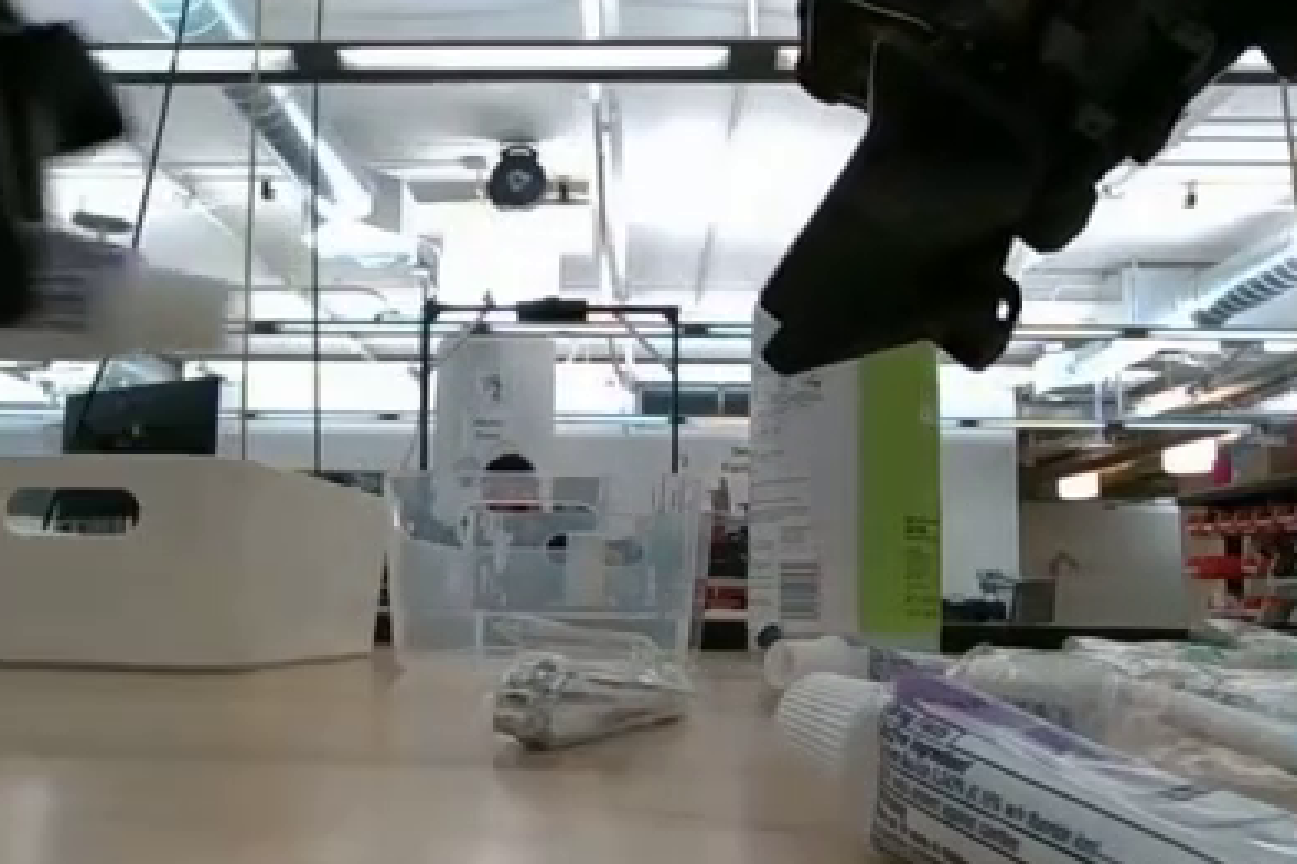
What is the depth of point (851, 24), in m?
0.340
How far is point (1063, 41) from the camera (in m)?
0.304
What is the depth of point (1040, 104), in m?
0.273
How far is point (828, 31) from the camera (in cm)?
34.8
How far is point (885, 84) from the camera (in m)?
0.295
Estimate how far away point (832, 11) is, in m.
0.340
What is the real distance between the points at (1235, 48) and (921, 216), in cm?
12.6
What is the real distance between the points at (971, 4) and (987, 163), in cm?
6.3
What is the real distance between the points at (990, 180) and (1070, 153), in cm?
4.3
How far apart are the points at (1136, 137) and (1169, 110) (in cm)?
1.5
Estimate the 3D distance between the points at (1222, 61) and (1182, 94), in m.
0.019
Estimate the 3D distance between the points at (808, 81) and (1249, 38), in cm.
13.2
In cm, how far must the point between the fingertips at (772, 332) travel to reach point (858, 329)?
3.2
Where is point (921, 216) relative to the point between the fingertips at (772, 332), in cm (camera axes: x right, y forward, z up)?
3.5, -2.7, 2.7
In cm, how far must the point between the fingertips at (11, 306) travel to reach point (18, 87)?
5.5
